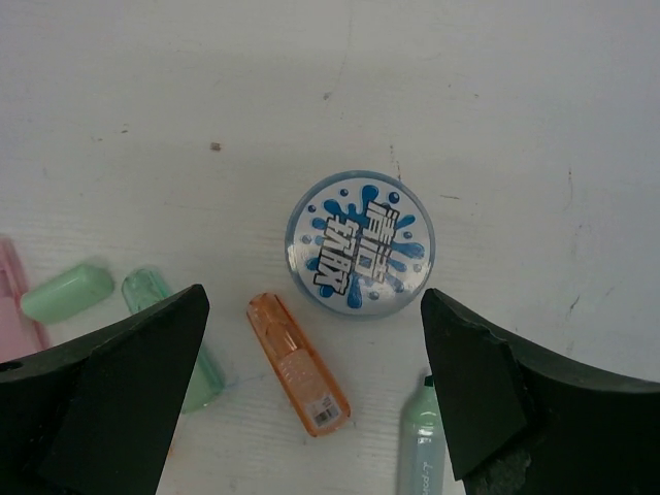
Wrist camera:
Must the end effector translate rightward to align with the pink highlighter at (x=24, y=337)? No
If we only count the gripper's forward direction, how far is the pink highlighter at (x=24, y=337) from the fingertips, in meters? Roughly 0.020 meters
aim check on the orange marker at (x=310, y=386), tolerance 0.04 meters No
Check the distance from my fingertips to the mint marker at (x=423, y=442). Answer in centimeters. Roughly 12.7 centimeters
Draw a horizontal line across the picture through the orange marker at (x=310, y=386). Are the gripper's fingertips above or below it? Above
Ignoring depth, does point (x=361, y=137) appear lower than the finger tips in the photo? No
